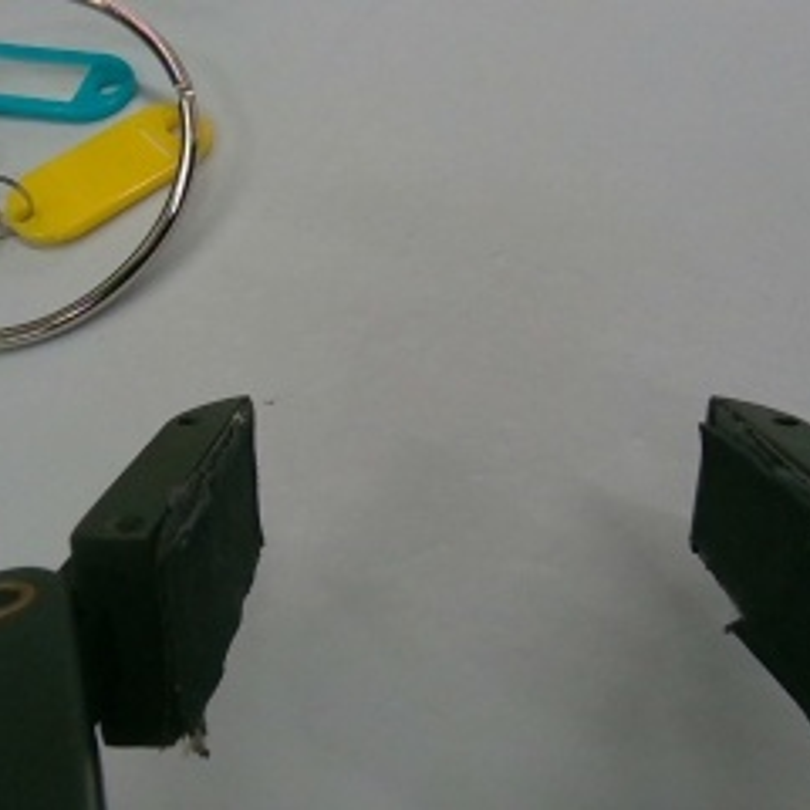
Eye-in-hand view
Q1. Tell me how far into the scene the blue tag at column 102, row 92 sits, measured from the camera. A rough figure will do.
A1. 17 centimetres

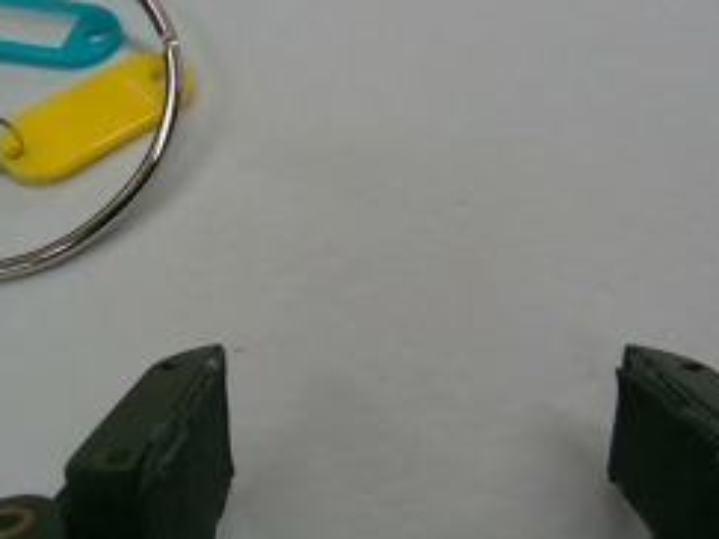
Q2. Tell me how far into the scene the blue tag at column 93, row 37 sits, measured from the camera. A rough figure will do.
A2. 16 centimetres

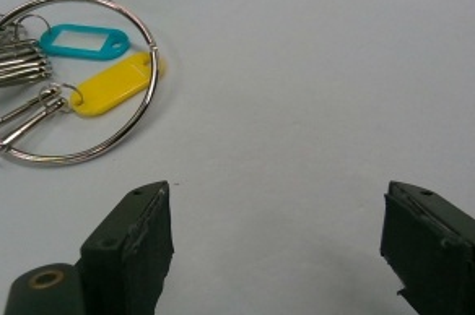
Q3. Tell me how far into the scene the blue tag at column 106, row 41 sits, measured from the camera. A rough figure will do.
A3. 18 centimetres

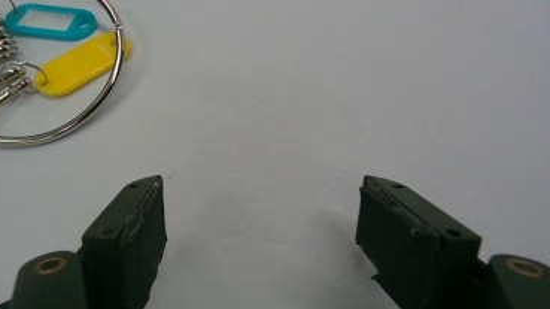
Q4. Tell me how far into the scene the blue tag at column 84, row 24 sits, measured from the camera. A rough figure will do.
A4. 17 centimetres

